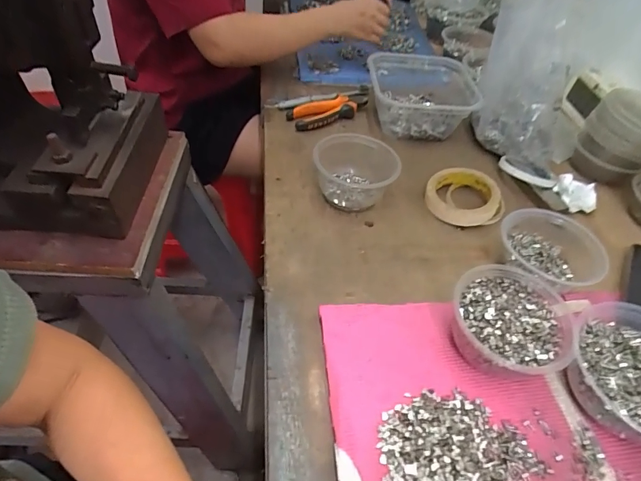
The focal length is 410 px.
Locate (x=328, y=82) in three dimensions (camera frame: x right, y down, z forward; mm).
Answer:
(15, -298, 768)

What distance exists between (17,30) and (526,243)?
604mm

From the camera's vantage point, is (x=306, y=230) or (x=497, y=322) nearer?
(x=497, y=322)

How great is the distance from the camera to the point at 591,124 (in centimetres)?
63.2

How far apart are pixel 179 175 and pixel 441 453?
56.5 cm

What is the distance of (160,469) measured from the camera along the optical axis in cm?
32.0

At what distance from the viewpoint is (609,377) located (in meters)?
0.36

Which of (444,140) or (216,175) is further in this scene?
(216,175)

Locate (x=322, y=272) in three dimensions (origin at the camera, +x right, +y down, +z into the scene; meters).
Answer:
(0.002, 0.038, 0.478)

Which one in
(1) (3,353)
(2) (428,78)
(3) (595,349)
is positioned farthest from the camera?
(2) (428,78)

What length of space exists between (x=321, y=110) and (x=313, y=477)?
1.784 feet

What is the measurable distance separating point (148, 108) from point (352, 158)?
30.3 centimetres

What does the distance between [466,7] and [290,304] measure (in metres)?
0.98

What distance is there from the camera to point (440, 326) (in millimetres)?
439

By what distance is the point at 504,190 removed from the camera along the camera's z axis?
63.1cm

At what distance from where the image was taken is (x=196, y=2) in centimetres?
71.1

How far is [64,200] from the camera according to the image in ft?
1.59

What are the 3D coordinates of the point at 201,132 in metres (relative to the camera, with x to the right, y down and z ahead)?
(-0.282, -0.256, 0.969)

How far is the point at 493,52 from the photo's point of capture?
630 millimetres

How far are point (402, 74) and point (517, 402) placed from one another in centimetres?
60.5

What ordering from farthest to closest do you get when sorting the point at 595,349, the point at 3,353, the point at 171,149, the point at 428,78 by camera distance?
the point at 428,78 → the point at 171,149 → the point at 595,349 → the point at 3,353

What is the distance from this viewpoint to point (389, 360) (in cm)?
40.3

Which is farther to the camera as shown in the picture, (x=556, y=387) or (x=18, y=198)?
(x=18, y=198)
